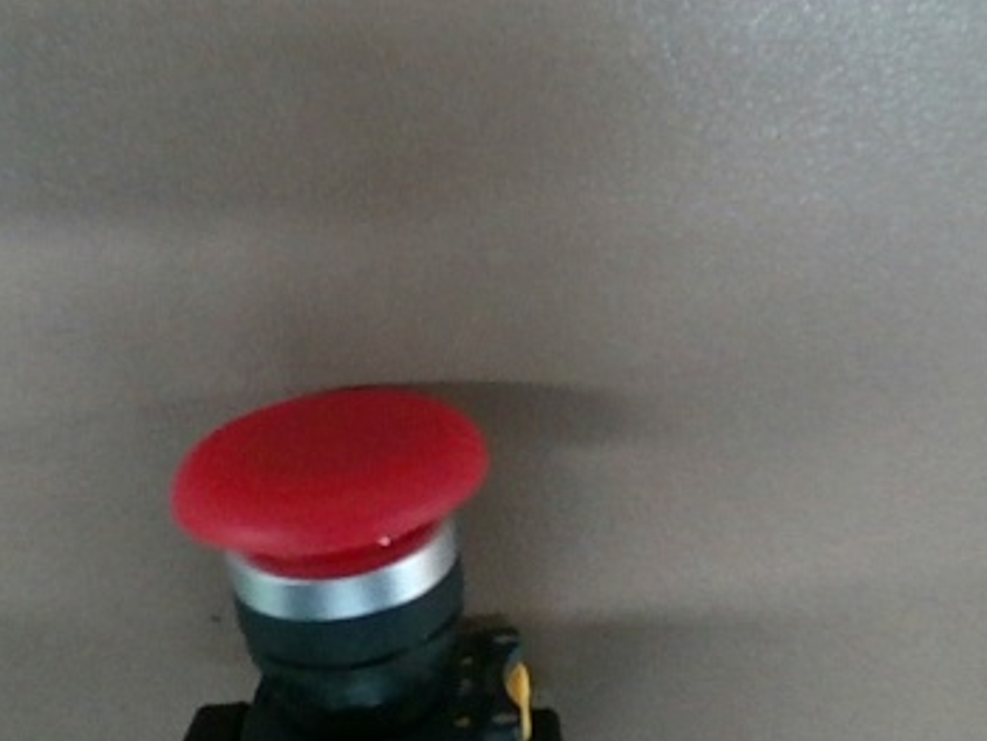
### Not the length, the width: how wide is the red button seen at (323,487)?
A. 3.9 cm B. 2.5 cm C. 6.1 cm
A.

